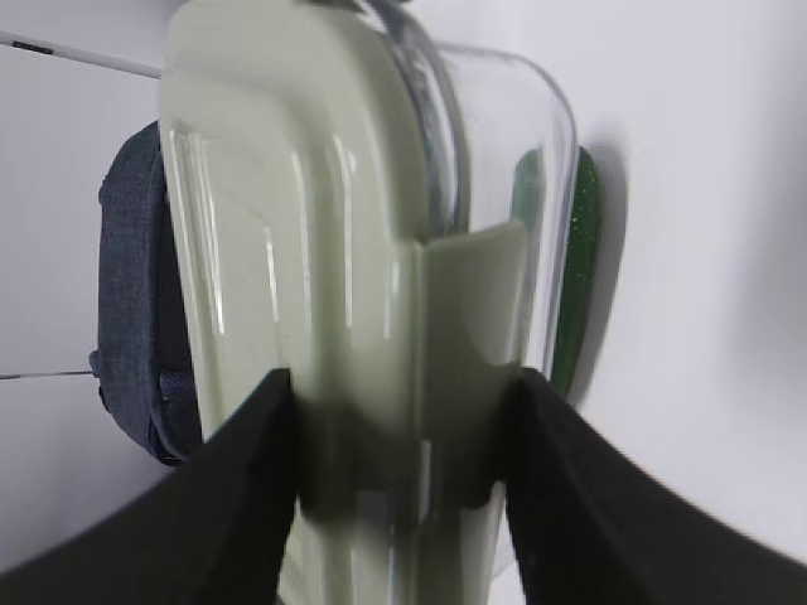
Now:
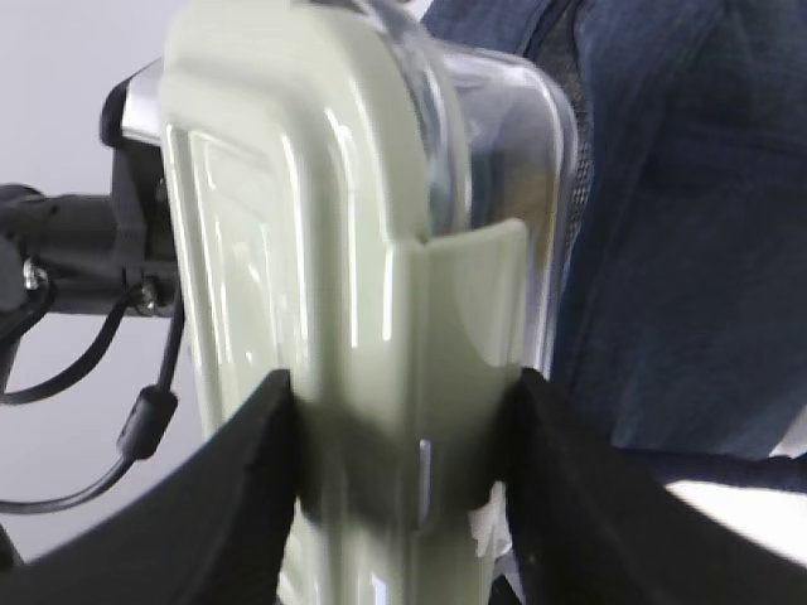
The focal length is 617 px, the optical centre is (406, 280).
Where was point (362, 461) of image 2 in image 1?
moved
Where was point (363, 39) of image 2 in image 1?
moved
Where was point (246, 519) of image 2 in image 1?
on the gripper
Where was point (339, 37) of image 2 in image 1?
moved
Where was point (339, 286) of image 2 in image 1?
moved
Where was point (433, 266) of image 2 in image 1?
moved
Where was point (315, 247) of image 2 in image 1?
moved
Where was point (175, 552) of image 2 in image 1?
on the gripper
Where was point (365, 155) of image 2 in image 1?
moved
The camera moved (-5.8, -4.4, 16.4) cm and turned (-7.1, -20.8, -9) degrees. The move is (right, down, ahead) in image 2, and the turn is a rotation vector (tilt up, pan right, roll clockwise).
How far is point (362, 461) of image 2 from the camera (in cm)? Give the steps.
In image 1: it moved, so can't triangulate
Depth by eye ≈ 10.0 cm
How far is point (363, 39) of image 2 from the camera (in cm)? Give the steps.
In image 1: it moved, so can't triangulate
Depth by eye ≈ 8.8 cm
